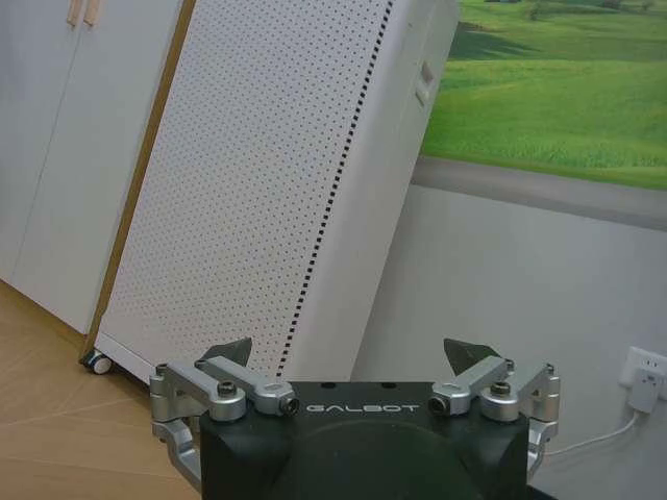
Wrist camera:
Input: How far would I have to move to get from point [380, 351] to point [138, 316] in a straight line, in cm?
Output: Around 63.3 cm.
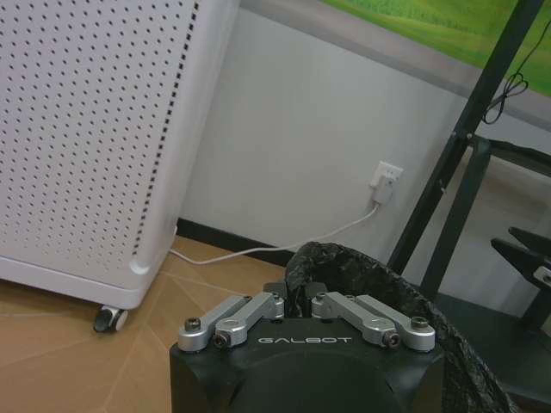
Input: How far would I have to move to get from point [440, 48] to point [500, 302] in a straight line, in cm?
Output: Around 92.2 cm.
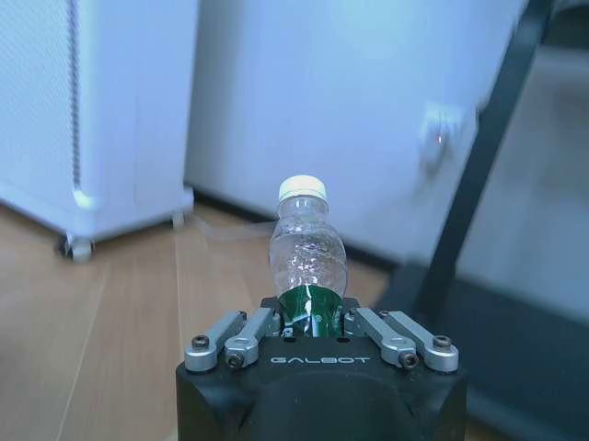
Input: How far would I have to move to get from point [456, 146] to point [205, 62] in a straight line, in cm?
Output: Around 74.2 cm.
